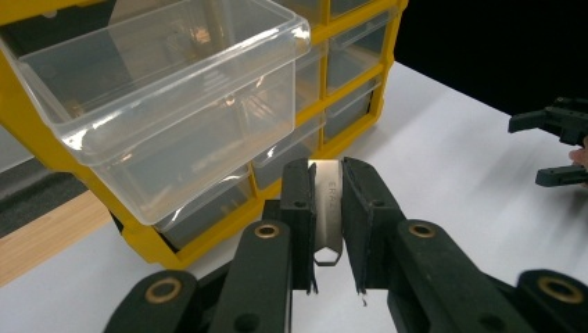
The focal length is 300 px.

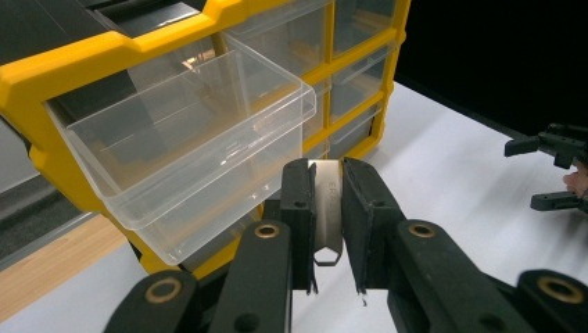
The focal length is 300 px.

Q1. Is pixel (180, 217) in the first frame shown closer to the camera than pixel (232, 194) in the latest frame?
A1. No

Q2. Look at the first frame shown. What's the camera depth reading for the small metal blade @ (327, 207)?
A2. 96 millimeters

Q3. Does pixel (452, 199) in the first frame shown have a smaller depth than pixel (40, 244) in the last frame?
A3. Yes

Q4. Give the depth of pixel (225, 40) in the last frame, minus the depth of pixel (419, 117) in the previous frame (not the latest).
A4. -311 millimeters

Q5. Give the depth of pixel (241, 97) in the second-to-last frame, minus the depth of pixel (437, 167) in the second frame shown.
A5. -346 millimeters

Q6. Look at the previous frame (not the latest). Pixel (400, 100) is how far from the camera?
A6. 560 millimeters

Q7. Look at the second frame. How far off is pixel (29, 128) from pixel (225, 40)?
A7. 130 millimeters

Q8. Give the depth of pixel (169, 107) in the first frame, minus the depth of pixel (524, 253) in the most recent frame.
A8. -286 millimeters

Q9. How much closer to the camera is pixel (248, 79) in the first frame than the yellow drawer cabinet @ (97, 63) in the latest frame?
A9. 33 millimeters

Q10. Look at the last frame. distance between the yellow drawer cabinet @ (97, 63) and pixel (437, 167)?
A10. 490 millimeters

